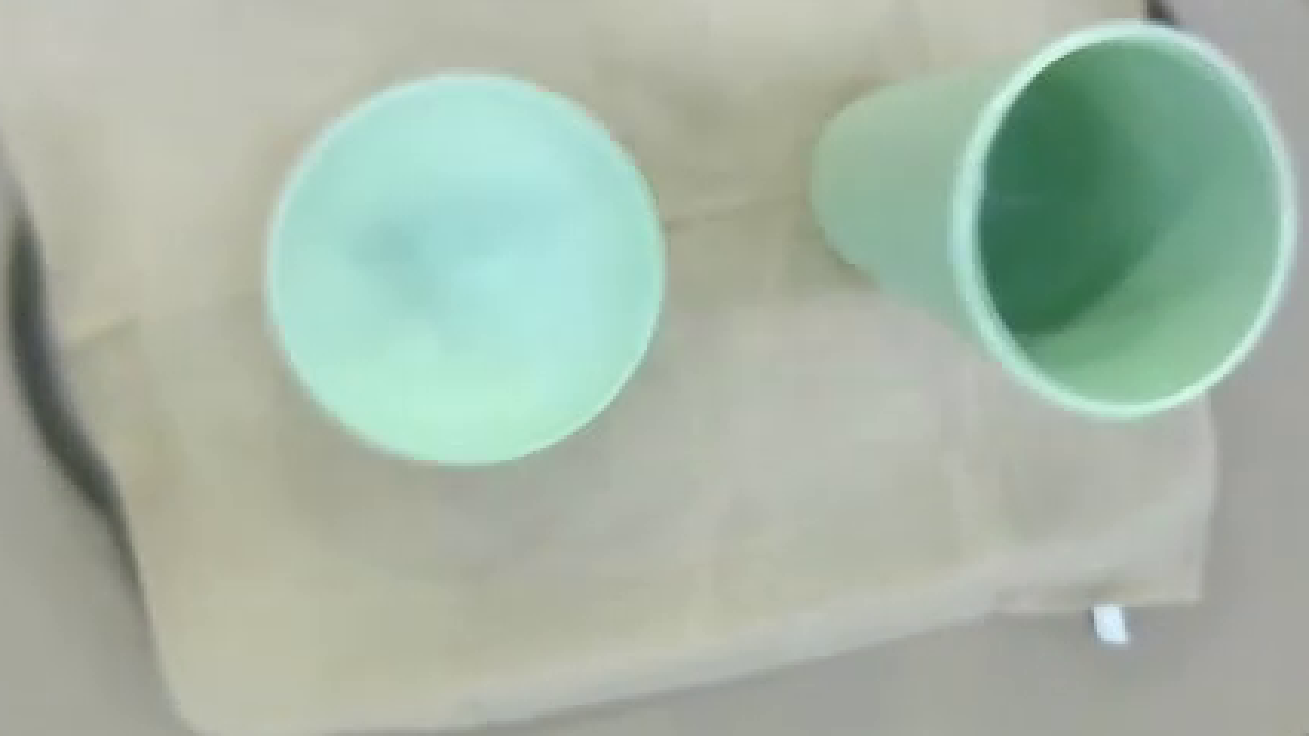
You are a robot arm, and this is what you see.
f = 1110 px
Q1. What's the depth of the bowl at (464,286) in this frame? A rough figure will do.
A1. 36 cm.

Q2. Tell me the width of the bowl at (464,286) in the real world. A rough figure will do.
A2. 12 cm.

